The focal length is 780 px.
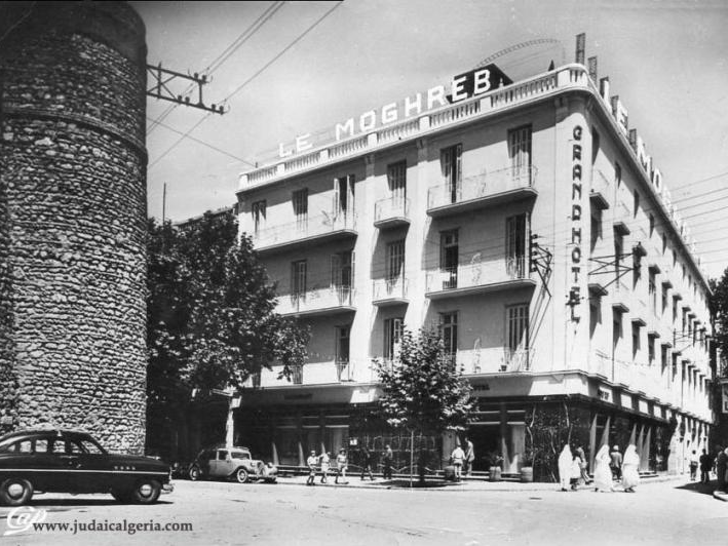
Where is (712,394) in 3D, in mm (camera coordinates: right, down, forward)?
(22228, 7771, 49287)

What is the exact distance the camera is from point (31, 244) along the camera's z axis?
8.76 m

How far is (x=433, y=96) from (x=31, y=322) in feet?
69.9

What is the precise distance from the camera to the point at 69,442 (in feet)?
28.7

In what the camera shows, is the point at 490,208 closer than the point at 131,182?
No

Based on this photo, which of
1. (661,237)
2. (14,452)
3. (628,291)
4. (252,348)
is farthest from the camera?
(661,237)

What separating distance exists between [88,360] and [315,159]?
1969 cm

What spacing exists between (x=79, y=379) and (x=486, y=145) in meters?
21.4

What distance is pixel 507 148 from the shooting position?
27589mm

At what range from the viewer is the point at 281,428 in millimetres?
33235

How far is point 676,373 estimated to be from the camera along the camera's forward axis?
39.0m

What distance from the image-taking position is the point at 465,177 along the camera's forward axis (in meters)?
28.7

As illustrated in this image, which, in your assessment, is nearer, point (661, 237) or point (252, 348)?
point (252, 348)

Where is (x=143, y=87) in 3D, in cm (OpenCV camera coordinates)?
(-251, -211, 901)

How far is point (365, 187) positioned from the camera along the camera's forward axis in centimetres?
3013

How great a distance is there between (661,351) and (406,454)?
14639 mm

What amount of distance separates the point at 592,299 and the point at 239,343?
14137mm

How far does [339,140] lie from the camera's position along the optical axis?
2942 cm

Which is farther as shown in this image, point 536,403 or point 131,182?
point 536,403

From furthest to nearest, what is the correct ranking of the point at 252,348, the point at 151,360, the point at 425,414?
1. the point at 425,414
2. the point at 252,348
3. the point at 151,360

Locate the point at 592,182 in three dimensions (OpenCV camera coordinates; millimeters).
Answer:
(8070, -3204, 27345)

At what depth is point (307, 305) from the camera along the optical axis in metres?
31.8

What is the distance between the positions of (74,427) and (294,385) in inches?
912
